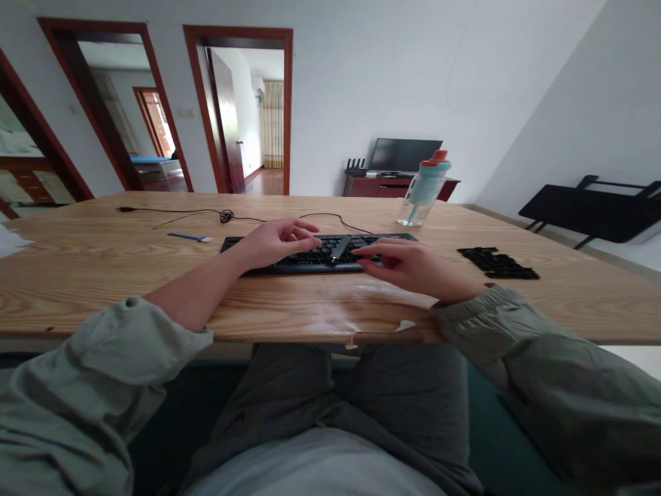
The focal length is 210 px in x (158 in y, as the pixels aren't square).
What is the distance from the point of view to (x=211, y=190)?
234.2cm

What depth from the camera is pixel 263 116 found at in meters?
4.590

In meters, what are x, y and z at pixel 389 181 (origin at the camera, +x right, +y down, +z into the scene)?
(0.641, -0.982, 2.487)

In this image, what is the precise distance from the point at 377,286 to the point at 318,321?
0.434 ft

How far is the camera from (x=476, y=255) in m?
0.497

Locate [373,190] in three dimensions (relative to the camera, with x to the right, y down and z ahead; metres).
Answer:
(0.464, -0.834, 2.432)

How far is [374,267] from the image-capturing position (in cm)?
28.9

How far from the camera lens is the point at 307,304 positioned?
11.89 inches

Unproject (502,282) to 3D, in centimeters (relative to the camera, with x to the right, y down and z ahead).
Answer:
(28.6, 7.7, 41.2)

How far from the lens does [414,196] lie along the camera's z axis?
1.970ft

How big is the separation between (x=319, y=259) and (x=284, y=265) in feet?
0.212

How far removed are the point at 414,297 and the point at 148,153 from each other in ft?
24.728

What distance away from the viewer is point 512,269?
462mm

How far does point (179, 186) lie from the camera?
4.560 metres

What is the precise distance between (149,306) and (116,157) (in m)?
2.980

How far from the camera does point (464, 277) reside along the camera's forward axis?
0.274m

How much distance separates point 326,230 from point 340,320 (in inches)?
12.66
